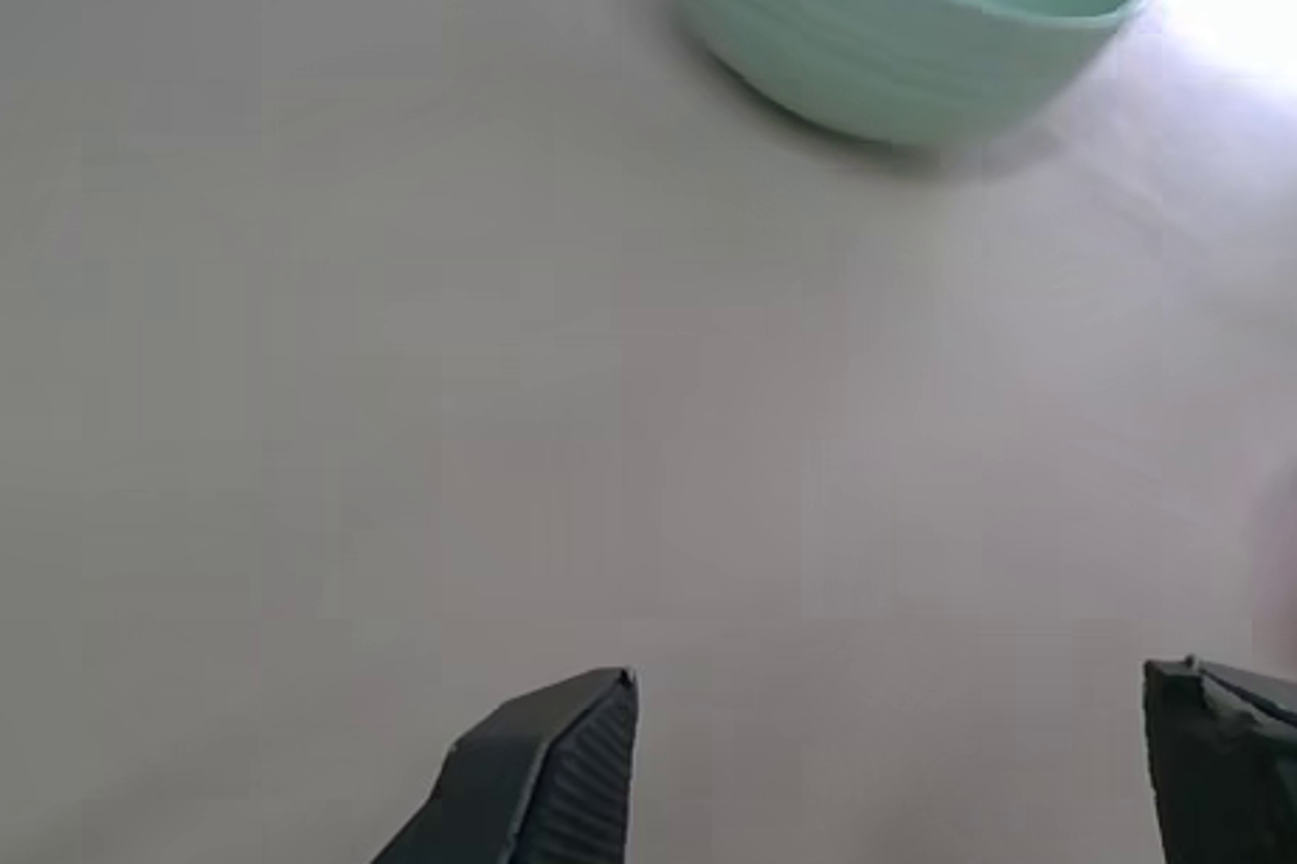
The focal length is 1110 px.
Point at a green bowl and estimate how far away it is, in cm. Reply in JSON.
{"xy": [879, 40], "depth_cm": 24.2}
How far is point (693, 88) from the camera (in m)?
0.279
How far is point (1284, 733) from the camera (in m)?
0.077
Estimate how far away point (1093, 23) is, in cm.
25.1
